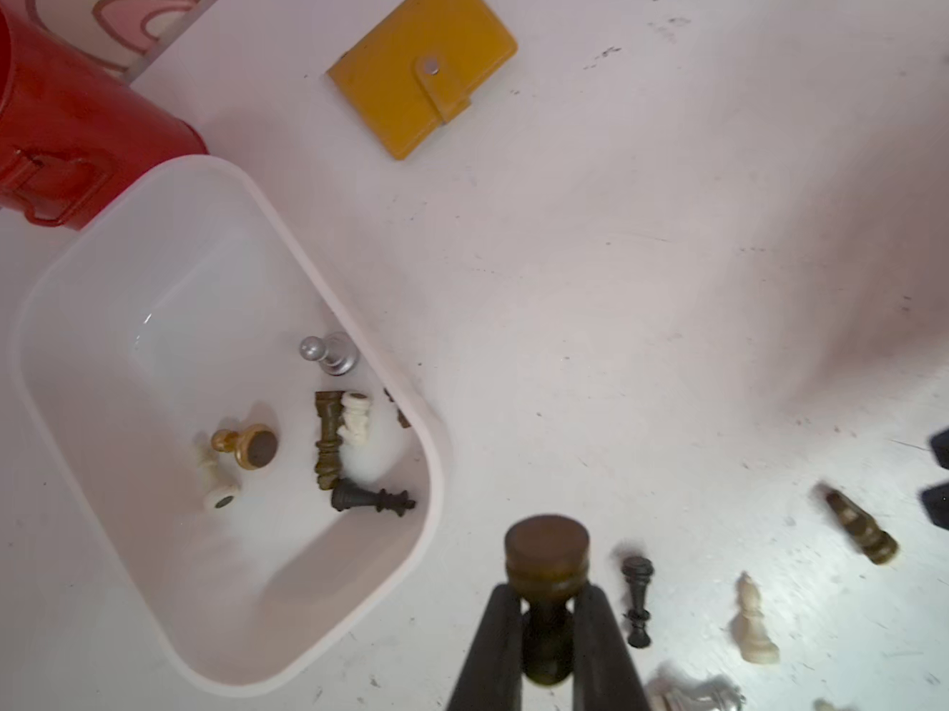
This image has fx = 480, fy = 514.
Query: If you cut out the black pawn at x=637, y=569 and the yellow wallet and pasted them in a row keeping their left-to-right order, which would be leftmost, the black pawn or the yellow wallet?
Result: the yellow wallet
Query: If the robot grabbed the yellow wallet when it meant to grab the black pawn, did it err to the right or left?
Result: left
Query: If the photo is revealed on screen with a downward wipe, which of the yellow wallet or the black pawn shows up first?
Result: the yellow wallet
